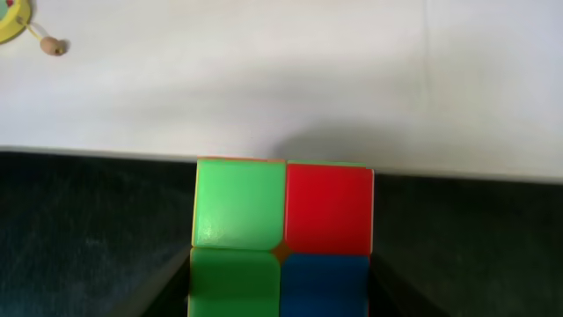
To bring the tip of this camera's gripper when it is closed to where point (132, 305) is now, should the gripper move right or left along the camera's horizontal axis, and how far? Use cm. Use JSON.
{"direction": "left", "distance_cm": 3.4}

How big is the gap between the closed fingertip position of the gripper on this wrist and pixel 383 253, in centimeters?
17.2

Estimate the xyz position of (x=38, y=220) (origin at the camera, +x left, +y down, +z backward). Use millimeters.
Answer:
(216, 53, -255)

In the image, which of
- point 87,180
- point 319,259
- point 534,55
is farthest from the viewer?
point 87,180

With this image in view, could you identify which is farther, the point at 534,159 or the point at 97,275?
the point at 97,275

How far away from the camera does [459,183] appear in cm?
25.7

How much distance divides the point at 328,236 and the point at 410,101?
0.452ft

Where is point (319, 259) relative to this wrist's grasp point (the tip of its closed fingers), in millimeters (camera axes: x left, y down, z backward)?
(-11, -4, 20)

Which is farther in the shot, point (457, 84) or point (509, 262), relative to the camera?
point (509, 262)

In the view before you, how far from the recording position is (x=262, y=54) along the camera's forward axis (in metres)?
0.194

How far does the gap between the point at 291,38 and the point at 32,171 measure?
268mm

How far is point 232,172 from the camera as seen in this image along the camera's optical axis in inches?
3.21

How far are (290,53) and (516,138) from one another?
15.2cm

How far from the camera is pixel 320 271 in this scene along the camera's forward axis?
0.079 meters

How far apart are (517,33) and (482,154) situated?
0.096 meters

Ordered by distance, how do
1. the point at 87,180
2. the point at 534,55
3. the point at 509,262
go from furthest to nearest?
1. the point at 87,180
2. the point at 509,262
3. the point at 534,55

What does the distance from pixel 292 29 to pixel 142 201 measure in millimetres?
193

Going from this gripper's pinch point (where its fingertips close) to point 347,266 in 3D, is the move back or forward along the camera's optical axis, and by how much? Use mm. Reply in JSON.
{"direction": "back", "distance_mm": 20}

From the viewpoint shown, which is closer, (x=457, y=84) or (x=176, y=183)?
(x=457, y=84)

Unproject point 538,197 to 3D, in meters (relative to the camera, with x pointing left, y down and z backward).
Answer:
(-0.229, 0.032, -0.253)

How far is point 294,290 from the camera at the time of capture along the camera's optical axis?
0.079 metres

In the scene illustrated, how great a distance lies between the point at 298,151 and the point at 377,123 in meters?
0.053

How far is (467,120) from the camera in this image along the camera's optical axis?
7.07 inches

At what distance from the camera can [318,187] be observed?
81 mm

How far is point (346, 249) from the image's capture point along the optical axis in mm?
80

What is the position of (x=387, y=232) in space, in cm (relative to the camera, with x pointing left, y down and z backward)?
(-9.2, 6.1, -24.6)

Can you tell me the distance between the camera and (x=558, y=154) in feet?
0.568
